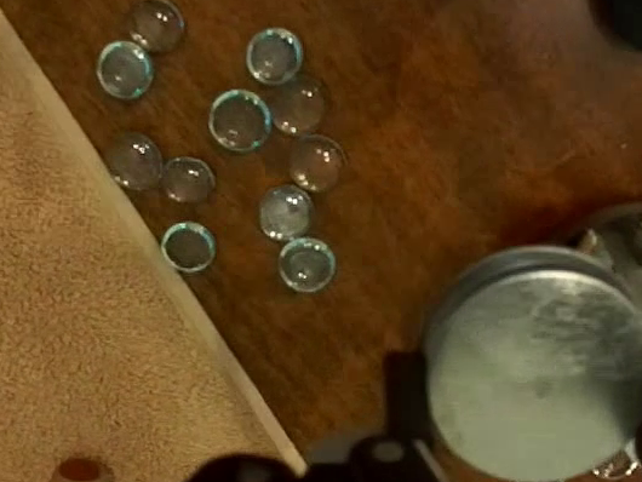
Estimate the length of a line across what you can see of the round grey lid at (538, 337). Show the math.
Actual span ≈ 4.4 cm
Edge pixels: (528, 247), (554, 480)
Span in pixels = √((554 - 528)² + (480 - 247)²) = 234 px
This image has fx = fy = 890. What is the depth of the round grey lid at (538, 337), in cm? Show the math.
Depth = focal length · actual span / span in pixels = 890 · 4.4 / 234 = 16.7 cm
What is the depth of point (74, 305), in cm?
33.3
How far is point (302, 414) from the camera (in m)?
0.355
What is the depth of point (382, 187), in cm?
31.8
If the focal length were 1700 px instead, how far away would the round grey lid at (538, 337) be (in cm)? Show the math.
Depth = focal length · actual span / span in pixels = 1700 · 4.4 / 234 = 32.0 cm
